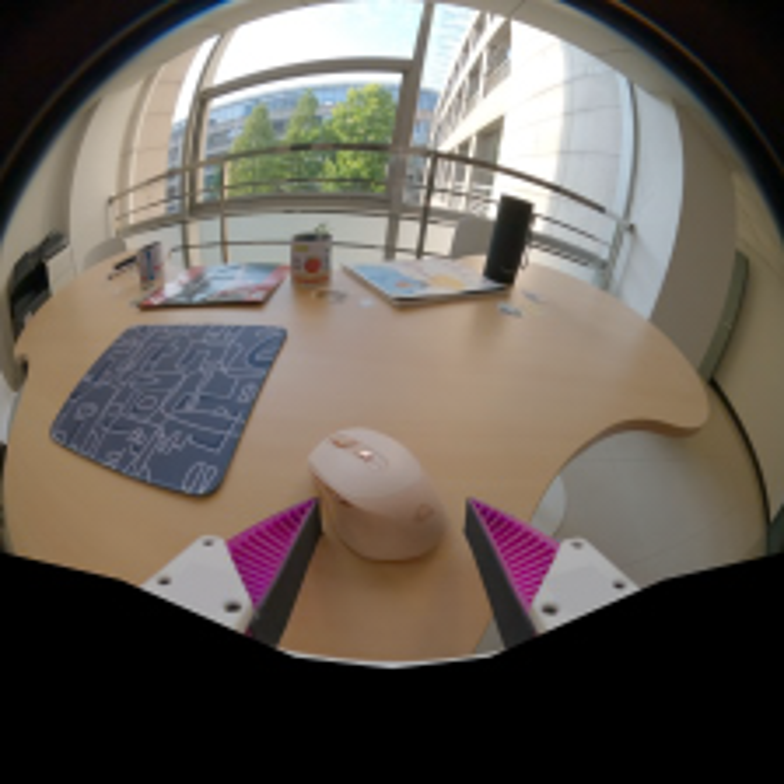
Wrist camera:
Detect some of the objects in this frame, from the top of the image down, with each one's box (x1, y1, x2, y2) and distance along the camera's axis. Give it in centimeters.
1. black cylindrical speaker: [483, 196, 532, 284]; 59.1 cm
2. small metal can: [290, 234, 332, 284]; 45.8 cm
3. small metal can: [136, 242, 164, 290]; 49.6 cm
4. red magazine: [136, 262, 290, 308]; 49.1 cm
5. dark blue mouse pad: [52, 326, 287, 494]; 24.5 cm
6. beige computer mouse: [308, 427, 448, 560]; 17.7 cm

